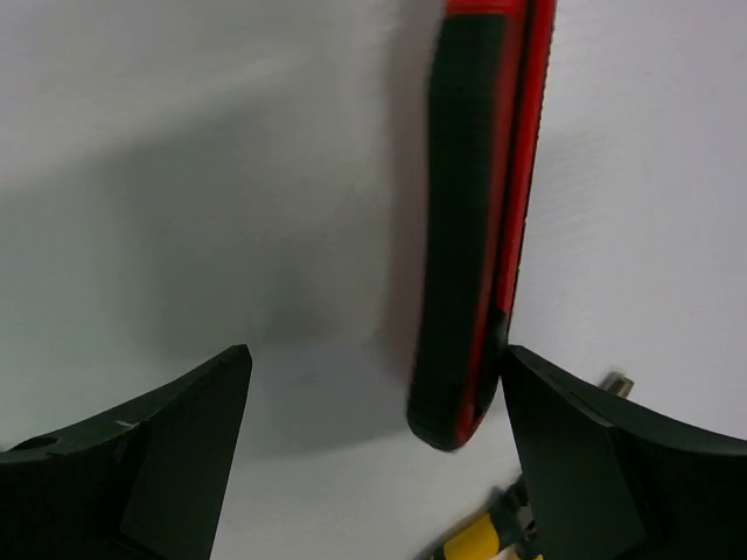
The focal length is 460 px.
Prompt: Please say distance from gripper finger tip until the red-and-black utility knife at x=488, y=72.
Response: 8.9 centimeters

